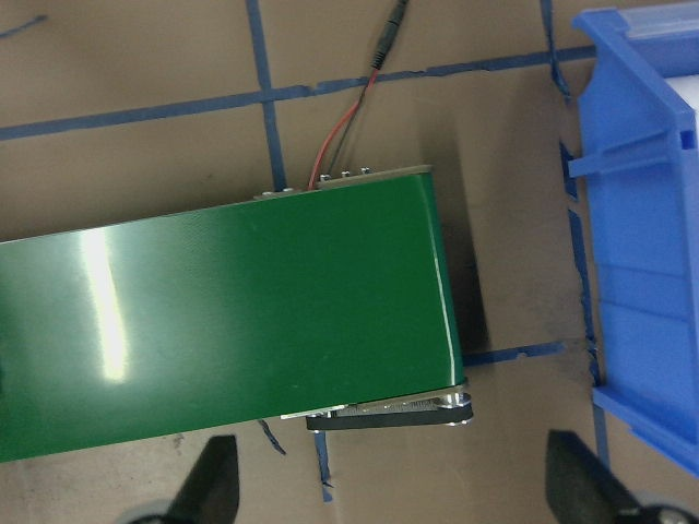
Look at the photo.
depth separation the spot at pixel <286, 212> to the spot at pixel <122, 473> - 79 mm
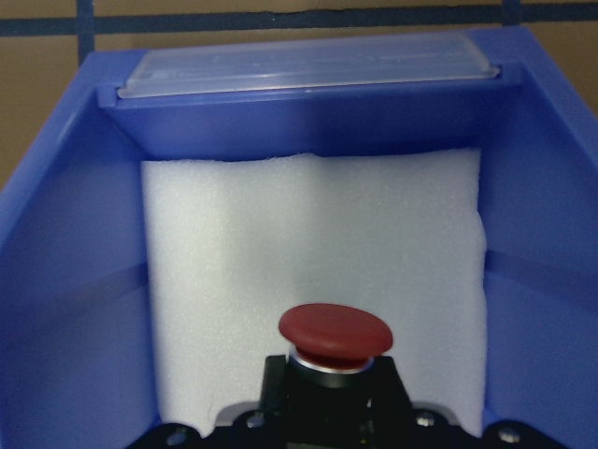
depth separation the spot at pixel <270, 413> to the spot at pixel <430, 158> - 100 mm
